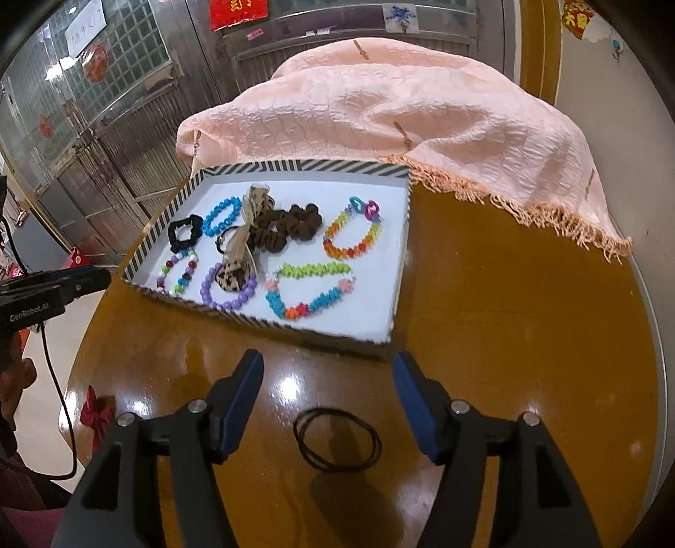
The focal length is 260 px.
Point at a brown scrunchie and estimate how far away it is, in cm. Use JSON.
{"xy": [301, 221], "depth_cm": 27.7}
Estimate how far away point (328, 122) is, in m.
0.326
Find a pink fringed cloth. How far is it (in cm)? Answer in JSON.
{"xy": [472, 135], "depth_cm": 25.4}
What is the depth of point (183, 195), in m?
0.342
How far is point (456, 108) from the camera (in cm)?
24.5
